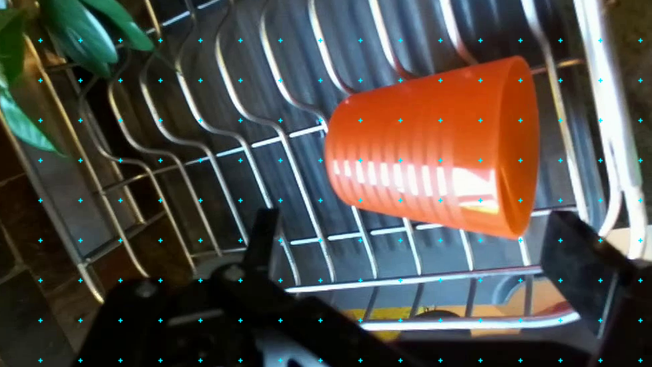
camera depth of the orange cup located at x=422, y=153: 19.8 cm
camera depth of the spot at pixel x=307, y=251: 33.3 cm
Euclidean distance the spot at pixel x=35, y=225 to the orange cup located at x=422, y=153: 34.7 cm
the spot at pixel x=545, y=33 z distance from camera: 22.5 cm
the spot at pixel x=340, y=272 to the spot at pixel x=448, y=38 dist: 16.6 cm
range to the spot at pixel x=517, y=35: 23.2 cm
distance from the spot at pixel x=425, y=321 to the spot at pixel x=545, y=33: 14.4 cm
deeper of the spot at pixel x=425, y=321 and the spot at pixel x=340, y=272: The spot at pixel x=340, y=272
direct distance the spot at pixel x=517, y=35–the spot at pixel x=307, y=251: 18.5 cm
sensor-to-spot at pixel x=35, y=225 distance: 40.0 cm
